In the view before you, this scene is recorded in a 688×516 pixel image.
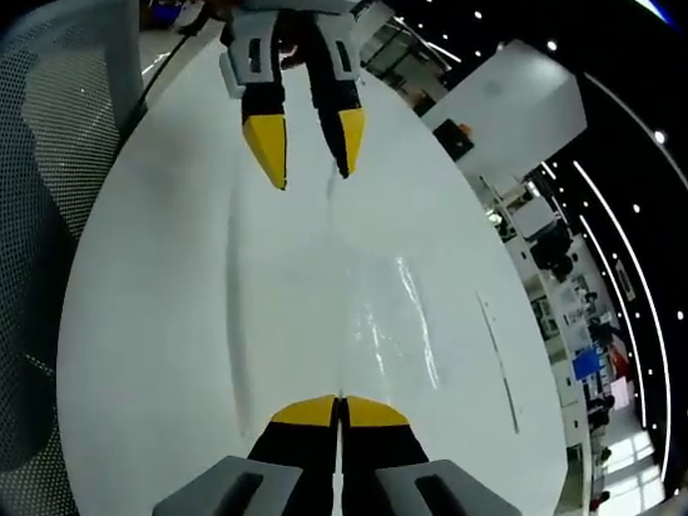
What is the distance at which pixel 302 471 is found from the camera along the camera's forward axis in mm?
51

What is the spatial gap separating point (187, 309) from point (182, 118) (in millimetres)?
223

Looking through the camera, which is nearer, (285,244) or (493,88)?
(285,244)

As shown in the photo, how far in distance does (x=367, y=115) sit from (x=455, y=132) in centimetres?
220.5

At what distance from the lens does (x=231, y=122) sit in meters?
0.278

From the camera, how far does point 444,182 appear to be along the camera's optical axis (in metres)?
0.785

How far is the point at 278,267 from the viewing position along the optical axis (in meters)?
0.217

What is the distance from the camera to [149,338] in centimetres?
12.3

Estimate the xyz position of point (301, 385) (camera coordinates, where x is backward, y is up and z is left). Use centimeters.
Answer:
(-17.4, -9.2, 3.1)

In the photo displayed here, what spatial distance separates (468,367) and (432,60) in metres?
5.659

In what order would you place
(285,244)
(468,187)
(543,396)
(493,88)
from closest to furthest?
1. (285,244)
2. (543,396)
3. (468,187)
4. (493,88)

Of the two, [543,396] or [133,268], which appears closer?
[133,268]

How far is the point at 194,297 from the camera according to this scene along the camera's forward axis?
6.20 inches

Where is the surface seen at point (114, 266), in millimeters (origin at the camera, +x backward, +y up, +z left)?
(-125, -4, 151)

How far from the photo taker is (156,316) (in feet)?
0.434

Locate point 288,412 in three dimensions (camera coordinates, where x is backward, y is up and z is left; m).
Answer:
(-0.084, -0.057, 0.020)

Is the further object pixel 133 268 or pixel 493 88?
pixel 493 88

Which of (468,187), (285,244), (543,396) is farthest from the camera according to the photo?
(468,187)

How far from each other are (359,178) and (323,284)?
0.223 m

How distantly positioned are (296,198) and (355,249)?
0.285 feet

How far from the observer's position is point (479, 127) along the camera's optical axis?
7.623 ft

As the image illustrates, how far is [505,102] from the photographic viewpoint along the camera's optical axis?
2082 millimetres

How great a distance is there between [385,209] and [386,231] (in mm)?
51
